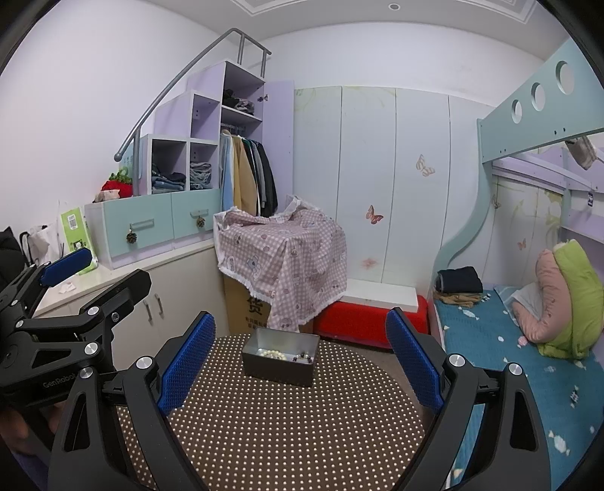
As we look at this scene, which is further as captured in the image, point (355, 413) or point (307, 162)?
point (307, 162)

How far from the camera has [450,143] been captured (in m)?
1.231

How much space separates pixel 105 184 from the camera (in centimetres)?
87.8

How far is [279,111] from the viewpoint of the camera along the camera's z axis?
1580 millimetres

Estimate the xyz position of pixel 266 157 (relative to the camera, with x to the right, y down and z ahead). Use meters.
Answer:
(-0.227, -0.692, 1.611)

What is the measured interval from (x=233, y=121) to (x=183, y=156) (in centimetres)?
64.6

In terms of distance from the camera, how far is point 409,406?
33.2 centimetres

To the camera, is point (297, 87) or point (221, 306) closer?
point (221, 306)

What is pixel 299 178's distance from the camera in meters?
1.737

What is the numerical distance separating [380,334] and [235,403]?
1.271 meters

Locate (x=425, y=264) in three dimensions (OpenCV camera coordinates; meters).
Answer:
(0.941, 0.099, 1.526)

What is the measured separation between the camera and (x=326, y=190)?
5.531 ft

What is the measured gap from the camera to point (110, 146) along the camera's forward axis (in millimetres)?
892

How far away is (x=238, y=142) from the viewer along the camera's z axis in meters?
1.346

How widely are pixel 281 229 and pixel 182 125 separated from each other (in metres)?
0.831

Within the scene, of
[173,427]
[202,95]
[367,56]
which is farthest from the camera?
[367,56]

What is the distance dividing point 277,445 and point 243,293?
3.405 feet
